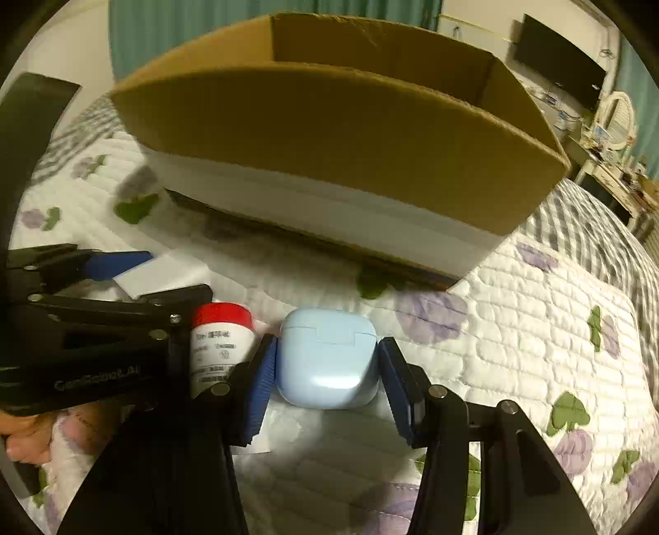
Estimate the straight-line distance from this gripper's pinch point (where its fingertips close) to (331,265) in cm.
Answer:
4.6

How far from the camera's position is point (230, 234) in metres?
0.15

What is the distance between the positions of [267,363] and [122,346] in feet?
0.19

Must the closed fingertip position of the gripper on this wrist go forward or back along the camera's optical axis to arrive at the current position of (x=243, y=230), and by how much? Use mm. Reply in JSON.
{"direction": "forward", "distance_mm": 28}

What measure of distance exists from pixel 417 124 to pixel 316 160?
0.04 meters

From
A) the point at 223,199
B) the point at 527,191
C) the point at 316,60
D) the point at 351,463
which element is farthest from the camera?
the point at 316,60

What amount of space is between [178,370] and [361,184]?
0.11 metres

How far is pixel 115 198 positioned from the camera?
166mm

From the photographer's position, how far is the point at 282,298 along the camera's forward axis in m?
0.14

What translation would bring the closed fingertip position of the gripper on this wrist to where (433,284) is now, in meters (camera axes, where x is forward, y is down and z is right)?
(0.011, -0.031, 0.060)

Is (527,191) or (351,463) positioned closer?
(527,191)

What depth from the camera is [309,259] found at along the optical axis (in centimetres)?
14.8

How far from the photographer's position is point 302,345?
0.10 m

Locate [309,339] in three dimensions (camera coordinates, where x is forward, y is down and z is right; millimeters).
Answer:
(100, 25, -7)

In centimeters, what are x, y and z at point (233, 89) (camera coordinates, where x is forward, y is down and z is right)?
(6.6, -6.5, -3.3)

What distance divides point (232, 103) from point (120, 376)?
0.343 ft

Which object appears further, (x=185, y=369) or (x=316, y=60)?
(x=316, y=60)

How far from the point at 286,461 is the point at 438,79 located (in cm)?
29.4

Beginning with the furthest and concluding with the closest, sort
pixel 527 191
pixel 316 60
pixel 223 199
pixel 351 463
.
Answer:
pixel 316 60 > pixel 223 199 > pixel 351 463 > pixel 527 191

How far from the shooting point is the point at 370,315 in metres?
0.13

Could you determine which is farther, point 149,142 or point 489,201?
point 149,142

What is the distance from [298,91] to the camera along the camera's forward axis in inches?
2.49

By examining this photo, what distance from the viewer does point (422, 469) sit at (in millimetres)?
83

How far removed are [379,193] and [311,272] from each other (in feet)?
0.22

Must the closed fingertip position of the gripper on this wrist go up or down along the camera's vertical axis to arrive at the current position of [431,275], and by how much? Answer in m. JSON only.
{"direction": "up", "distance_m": 0.037}

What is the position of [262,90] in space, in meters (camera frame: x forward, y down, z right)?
(0.065, -0.061, -0.022)

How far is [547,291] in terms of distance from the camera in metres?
0.13
